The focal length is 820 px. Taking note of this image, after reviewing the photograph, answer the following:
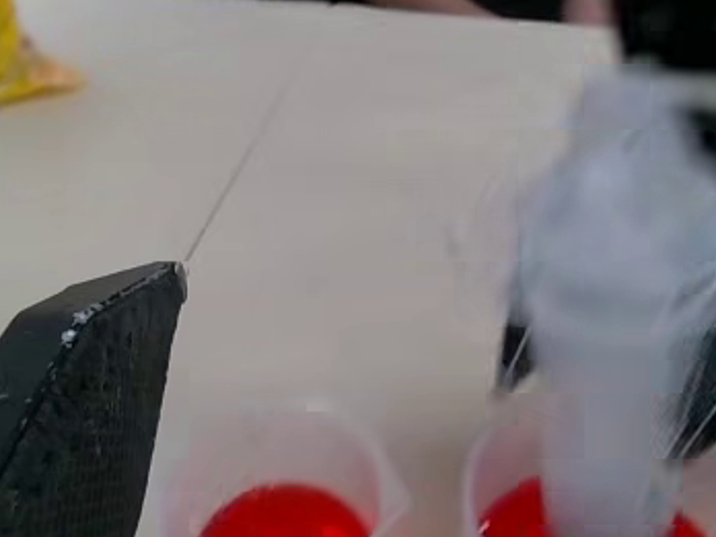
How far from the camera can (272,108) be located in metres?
0.597

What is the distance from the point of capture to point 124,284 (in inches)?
3.47

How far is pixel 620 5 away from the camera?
0.217 meters

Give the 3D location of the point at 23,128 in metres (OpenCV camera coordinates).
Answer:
(-0.236, -0.099, 0.577)

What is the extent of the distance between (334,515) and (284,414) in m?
0.043

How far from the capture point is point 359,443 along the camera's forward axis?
270 millimetres

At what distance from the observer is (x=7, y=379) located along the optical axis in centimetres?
6.9

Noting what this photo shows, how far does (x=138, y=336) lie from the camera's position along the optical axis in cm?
8.7

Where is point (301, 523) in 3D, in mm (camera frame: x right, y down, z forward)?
(-20, 90, 293)

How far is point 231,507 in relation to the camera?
290 millimetres

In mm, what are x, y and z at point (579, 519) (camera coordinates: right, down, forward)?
(65, 74, 241)

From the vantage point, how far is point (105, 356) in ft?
0.257

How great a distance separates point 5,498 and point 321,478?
0.774ft

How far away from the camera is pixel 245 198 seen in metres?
0.510
